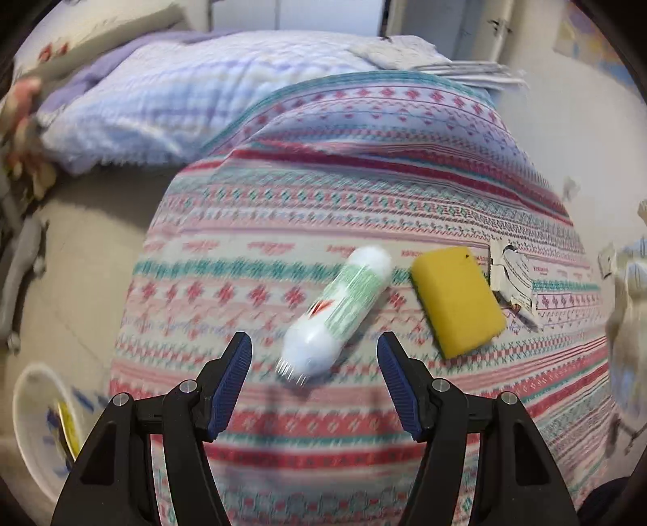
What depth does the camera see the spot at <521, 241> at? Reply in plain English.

Looking through the camera, the spot at <521, 241> is about 27 centimeters away.

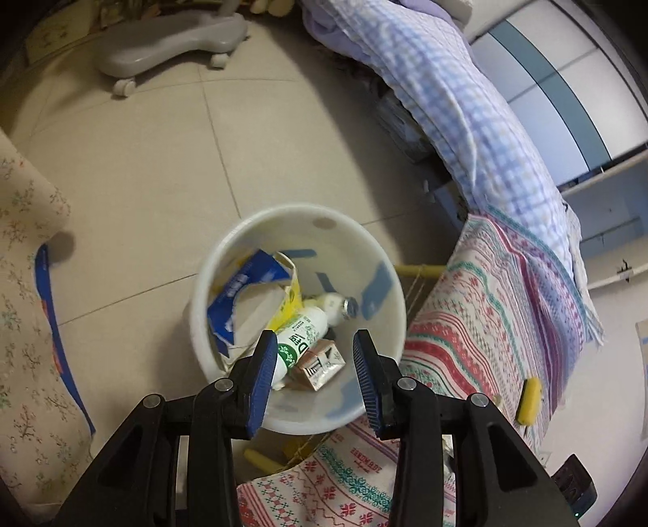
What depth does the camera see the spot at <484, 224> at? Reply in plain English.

Looking through the camera, the spot at <484, 224> is about 38 centimeters away.

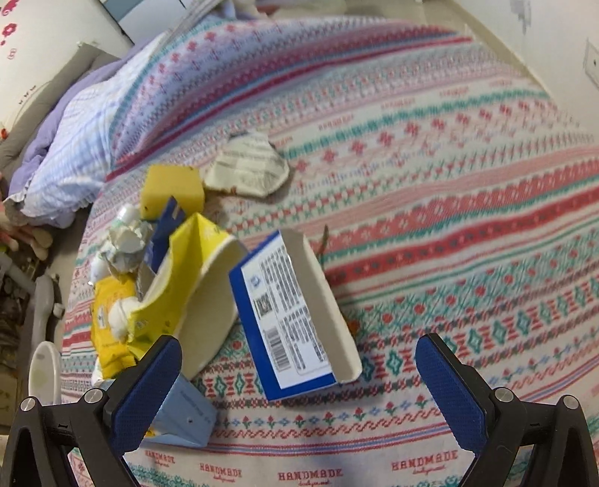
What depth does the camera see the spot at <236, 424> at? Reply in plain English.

Looking through the camera, the spot at <236, 424> is about 16 centimeters away.

